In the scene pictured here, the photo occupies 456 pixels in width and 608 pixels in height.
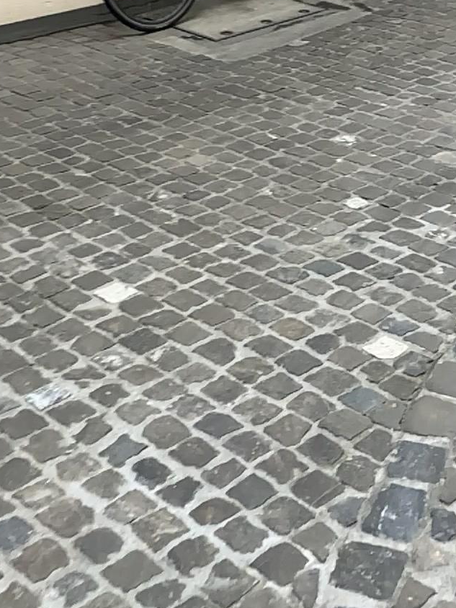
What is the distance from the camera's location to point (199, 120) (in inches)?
175

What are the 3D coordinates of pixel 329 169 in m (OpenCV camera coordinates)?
(0.35, -0.46, 3.95)

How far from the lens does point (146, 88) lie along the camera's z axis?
4797 mm

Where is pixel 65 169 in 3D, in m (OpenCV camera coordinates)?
(-0.57, -0.47, 4.03)

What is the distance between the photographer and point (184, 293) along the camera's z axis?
320 cm

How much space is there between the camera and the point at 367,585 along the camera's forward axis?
219cm

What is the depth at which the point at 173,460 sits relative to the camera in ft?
8.37

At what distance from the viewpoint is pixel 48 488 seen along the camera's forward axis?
8.17ft

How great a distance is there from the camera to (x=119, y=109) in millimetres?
4573

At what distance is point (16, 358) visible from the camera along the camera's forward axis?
2.95 metres

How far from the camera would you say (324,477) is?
8.11 ft

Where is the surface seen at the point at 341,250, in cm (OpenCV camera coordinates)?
(33, -16, 339)
